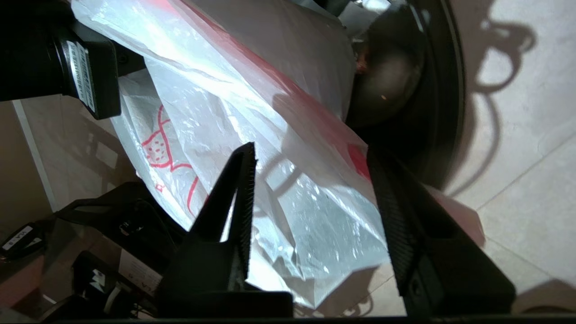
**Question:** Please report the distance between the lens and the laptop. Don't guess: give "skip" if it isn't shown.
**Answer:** skip

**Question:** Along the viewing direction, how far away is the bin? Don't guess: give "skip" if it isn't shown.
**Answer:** 0.427 meters

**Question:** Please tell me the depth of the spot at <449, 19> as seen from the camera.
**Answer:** 0.378 meters

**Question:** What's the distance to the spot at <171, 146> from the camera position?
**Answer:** 0.239 meters

